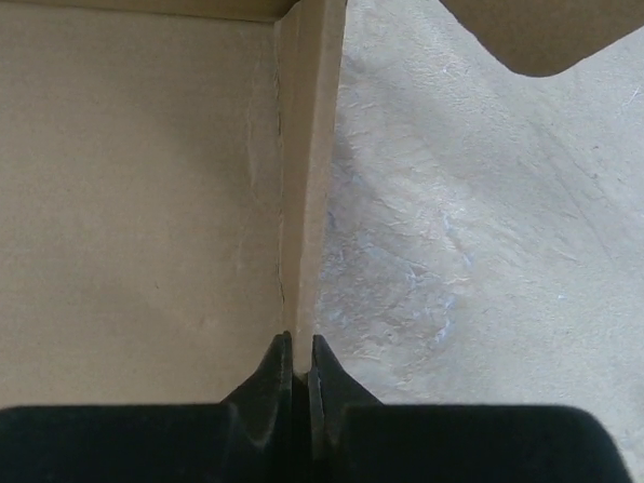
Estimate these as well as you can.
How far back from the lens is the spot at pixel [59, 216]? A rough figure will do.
Approximately 15 centimeters.

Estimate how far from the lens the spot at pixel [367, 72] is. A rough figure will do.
Approximately 17 centimeters.

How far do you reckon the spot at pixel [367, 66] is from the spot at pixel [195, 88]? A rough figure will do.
Approximately 6 centimeters.

